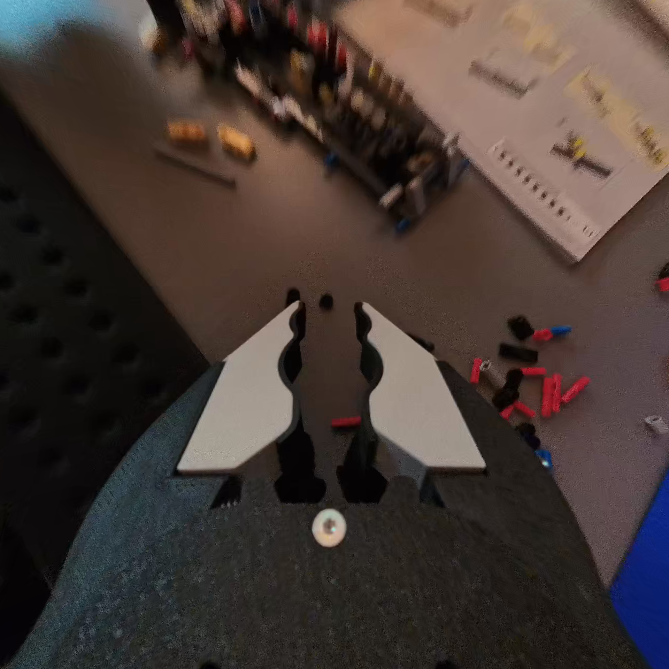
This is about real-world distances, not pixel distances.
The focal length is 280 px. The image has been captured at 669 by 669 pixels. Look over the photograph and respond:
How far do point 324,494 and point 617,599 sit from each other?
0.172m

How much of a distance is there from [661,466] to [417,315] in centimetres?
17.7

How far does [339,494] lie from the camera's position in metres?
0.157

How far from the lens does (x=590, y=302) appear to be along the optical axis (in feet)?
0.620

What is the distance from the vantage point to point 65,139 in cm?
17.6

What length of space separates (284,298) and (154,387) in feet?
0.271

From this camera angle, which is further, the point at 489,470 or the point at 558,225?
the point at 558,225

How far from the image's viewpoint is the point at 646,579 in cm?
15.0

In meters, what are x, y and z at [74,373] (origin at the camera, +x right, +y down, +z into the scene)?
(-0.122, 0.018, 0.132)

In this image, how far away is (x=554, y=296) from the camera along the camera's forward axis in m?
0.187

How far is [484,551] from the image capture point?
47 millimetres

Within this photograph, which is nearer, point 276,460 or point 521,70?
point 276,460

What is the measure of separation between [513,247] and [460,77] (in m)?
0.134

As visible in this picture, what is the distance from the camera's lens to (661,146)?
213 mm

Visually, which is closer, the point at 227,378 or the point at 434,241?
the point at 227,378

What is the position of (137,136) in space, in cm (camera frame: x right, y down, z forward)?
(-12.7, -12.8, 18.1)

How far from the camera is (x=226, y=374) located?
89mm

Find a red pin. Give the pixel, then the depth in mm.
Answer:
(345,421), 158 mm
